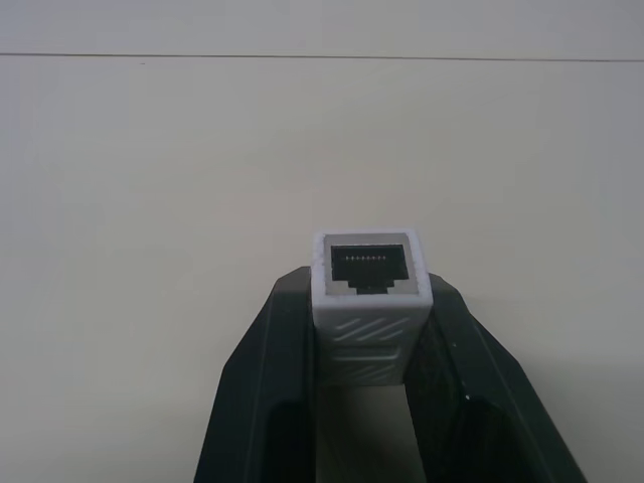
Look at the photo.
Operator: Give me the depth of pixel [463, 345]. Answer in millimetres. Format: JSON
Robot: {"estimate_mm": 64}
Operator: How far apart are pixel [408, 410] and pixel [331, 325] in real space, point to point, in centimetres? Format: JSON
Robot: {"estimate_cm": 3.1}
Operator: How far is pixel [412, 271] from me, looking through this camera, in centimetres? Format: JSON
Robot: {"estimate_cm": 7.2}
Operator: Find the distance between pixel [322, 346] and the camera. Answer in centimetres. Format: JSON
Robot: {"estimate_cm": 7.6}
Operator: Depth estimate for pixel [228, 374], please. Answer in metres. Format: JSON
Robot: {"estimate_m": 0.061}
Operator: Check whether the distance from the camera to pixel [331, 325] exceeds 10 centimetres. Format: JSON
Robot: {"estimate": false}
